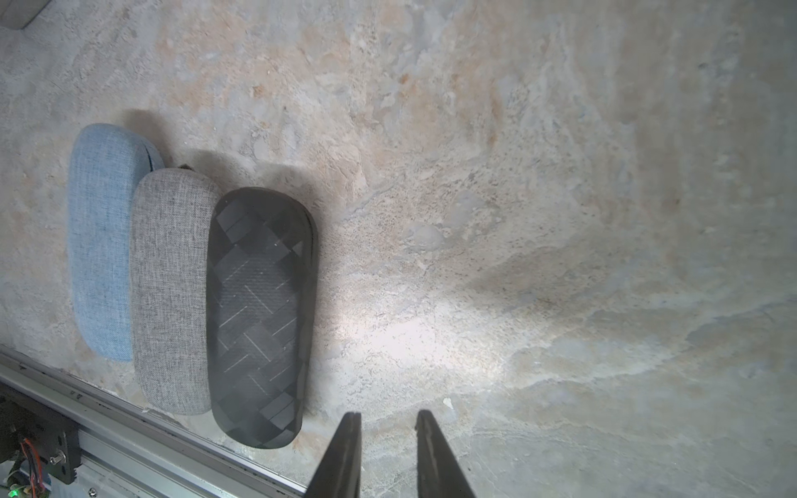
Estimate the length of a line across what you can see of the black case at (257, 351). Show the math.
True size ~ 15.5 cm
Edge pixels: (253, 447), (266, 188)
Size in the image = sqrt((266 - 253)**2 + (447 - 188)**2) = 259 px
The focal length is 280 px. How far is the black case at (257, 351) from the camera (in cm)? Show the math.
Distance = focal length * true size / size in the image = 280 * 15.5 / 259 = 16.8 cm
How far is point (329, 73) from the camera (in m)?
0.162
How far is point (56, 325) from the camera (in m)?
0.292
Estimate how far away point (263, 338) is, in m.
0.159
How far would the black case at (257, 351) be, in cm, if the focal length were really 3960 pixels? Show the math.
Distance = focal length * true size / size in the image = 3960 * 15.5 / 259 = 237.0 cm
